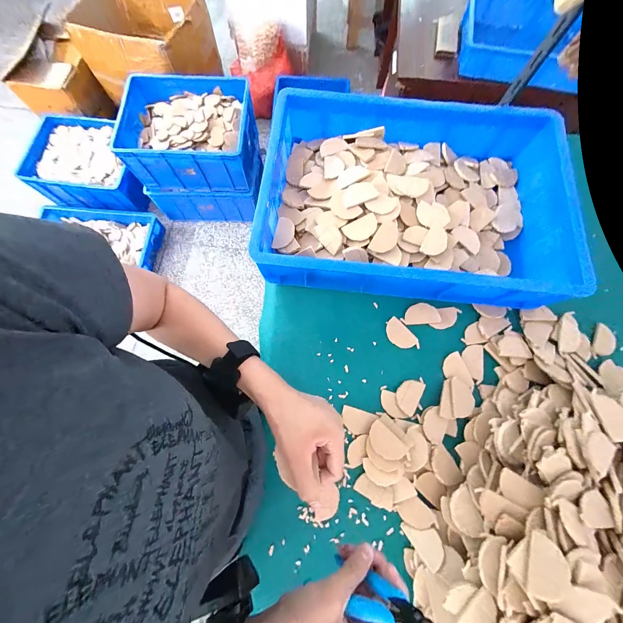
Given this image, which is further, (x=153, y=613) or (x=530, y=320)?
(x=530, y=320)

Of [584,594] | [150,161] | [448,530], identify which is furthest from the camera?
[150,161]

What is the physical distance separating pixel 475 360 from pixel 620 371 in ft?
0.918

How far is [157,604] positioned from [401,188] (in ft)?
2.114

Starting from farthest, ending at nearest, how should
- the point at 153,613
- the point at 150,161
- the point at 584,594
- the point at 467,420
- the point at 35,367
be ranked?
the point at 150,161 → the point at 467,420 → the point at 584,594 → the point at 153,613 → the point at 35,367

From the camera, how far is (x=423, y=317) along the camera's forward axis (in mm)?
548

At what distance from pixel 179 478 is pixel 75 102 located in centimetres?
196.3

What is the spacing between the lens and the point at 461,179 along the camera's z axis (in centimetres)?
61.3

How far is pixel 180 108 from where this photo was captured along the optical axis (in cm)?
119.3

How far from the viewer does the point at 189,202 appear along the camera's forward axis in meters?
1.334

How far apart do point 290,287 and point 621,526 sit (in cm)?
62.7

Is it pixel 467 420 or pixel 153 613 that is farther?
pixel 467 420

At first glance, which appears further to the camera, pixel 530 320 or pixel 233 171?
pixel 233 171

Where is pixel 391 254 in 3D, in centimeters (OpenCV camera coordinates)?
(15.6, -11.2, 52.0)

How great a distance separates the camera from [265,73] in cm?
152.5

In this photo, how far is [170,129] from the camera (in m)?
1.145

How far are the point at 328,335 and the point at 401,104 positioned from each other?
21.03 inches

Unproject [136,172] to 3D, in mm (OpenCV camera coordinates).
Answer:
(-778, -619, 1180)

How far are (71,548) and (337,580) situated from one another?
0.726 ft

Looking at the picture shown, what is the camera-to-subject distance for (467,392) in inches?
19.61

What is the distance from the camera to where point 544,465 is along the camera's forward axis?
0.374 metres

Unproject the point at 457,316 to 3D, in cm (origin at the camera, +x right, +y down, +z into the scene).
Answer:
(30.7, 1.0, 55.8)

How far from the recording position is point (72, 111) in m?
1.363
